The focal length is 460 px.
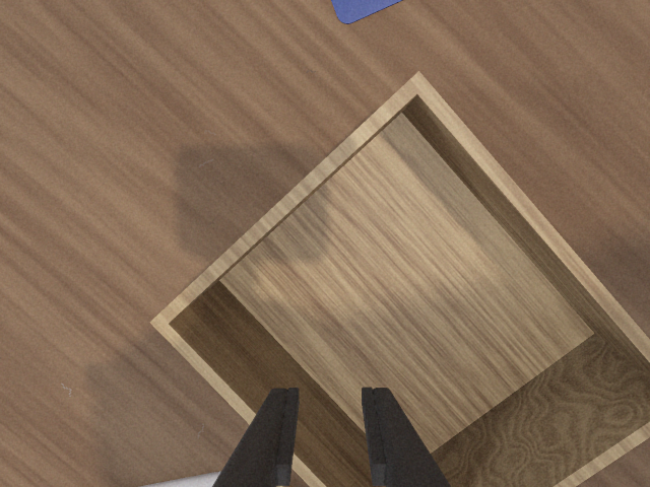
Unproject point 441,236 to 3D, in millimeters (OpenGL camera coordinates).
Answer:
(34, 2, -136)

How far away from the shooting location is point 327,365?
0.479ft

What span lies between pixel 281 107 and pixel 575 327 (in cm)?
10.9

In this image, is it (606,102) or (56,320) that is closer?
(606,102)

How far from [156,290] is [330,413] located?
2.65 inches

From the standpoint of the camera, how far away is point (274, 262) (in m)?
0.141

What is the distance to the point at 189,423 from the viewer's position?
0.157 meters

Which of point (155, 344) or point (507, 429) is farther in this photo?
point (155, 344)

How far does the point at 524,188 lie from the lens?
13.4 centimetres

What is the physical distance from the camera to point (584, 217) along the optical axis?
13.4cm

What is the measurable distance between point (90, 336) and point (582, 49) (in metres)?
0.173

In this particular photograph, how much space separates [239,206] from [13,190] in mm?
73

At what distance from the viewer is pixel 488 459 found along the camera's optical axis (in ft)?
0.419

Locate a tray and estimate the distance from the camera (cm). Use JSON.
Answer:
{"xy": [420, 314], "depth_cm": 14.0}

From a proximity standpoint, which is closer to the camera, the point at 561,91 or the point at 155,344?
the point at 561,91

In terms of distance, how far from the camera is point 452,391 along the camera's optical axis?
144 millimetres

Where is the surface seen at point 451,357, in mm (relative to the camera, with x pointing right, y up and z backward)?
(39, -35, -142)

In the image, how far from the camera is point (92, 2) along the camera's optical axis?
0.135 metres
